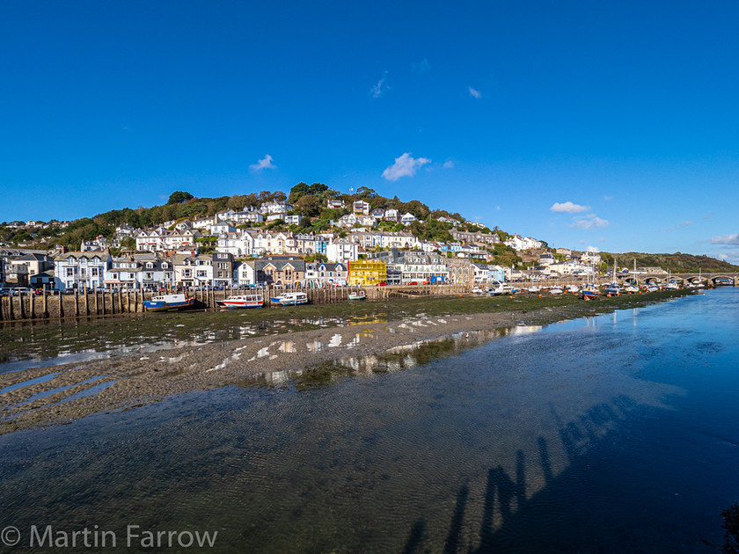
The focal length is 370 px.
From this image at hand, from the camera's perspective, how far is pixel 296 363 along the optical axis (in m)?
19.0

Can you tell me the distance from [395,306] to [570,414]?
141 ft

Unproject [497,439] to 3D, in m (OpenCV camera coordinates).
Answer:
(3.66, 4.64, 10.66)

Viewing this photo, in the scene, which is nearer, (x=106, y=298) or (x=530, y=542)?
(x=530, y=542)

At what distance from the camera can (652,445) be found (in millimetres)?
10375

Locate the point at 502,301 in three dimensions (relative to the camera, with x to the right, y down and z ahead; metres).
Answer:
(23.30, 4.23, 65.19)

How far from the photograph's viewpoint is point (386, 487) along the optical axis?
27.3 feet

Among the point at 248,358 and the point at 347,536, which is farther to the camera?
the point at 248,358

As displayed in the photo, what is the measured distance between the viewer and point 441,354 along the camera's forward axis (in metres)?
21.3

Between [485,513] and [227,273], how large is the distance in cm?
7915

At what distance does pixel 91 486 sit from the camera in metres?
8.44

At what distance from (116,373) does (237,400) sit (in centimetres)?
734

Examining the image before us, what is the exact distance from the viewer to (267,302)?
58188mm

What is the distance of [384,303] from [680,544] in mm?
54406

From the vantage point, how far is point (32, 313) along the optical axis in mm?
41719

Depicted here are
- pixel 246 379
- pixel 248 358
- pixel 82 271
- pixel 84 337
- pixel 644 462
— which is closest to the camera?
pixel 644 462

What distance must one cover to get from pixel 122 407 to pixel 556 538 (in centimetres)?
1330

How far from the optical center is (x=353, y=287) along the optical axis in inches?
3086

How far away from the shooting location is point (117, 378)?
52.6 ft

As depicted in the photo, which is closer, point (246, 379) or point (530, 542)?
point (530, 542)

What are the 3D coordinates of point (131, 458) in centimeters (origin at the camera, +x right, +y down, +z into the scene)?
(-613, 468, 960)

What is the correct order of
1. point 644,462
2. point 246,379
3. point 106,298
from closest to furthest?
1. point 644,462
2. point 246,379
3. point 106,298

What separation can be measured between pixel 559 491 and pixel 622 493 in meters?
1.35
